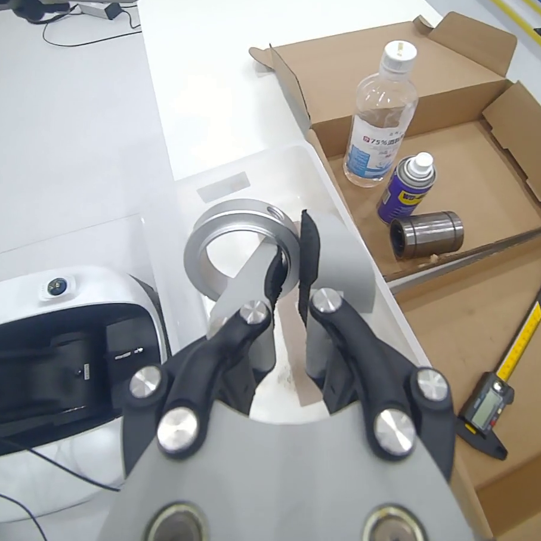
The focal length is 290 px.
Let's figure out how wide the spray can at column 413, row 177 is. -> ~4.1 cm
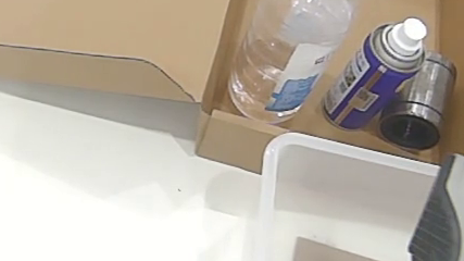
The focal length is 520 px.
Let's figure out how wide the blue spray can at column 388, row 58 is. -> ~3.9 cm
